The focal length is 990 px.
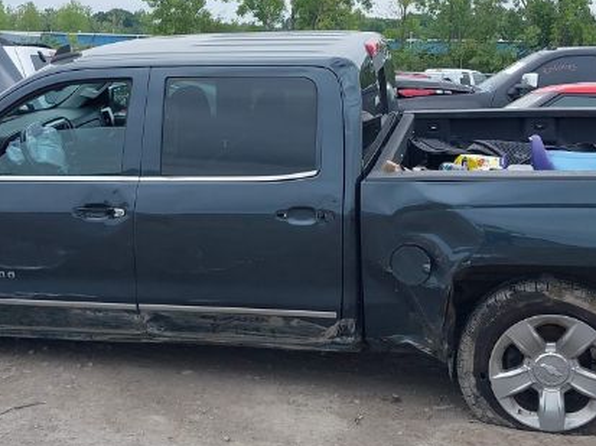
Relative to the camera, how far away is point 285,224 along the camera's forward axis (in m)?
4.89

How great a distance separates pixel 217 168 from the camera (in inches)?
198

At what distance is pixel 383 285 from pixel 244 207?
79cm

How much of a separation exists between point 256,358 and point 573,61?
8751 mm

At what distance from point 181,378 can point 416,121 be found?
2352 mm

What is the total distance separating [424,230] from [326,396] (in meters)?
1.13

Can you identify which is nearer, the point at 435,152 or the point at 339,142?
the point at 339,142

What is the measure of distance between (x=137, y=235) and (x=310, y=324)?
100 centimetres

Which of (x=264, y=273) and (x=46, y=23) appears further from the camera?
(x=46, y=23)

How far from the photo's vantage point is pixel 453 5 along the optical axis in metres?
27.7

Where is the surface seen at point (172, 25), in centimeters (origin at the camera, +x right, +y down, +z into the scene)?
(-314, -494, 2444)

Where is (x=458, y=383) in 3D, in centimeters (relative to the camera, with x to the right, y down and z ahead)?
(81, 81, 504)

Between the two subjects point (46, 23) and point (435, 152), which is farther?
point (46, 23)

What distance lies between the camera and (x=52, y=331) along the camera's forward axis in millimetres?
5407

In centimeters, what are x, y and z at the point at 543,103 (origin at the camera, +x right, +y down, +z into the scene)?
(208, -102, 848)

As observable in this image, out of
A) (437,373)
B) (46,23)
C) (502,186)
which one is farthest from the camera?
(46,23)

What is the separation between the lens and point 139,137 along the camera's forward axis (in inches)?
202

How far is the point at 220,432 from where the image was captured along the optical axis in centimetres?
480

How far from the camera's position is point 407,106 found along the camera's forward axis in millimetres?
11841

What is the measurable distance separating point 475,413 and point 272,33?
255 centimetres

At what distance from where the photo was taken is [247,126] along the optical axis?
5.01 m

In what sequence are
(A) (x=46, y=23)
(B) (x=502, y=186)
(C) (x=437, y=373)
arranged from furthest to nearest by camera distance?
(A) (x=46, y=23), (C) (x=437, y=373), (B) (x=502, y=186)

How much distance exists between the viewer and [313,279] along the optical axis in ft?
16.2
